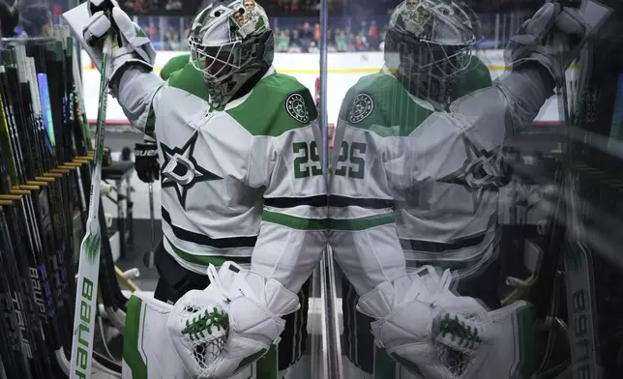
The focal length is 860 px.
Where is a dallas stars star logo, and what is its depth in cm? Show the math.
Position in the image: (183, 169)
Endpoints: (179, 148), (185, 210)
Span in the image = sqrt((185 - 179)**2 + (210 - 148)**2) = 62 px
Physical span ~ 19.2 cm
Distance from the camera = focal length * physical span / span in the image = 860 * 19.2 / 62 = 266.3 cm
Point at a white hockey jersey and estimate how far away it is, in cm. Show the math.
Position in the image: (235, 171)
Endpoints: (140, 69), (311, 272)
Span in the image = sqrt((311 - 140)**2 + (272 - 69)**2) = 265 px
Physical span ~ 81.1 cm
Distance from the camera = focal length * physical span / span in the image = 860 * 81.1 / 265 = 263.2 cm
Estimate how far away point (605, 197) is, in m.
1.600
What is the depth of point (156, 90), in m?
2.711
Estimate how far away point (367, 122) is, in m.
2.372
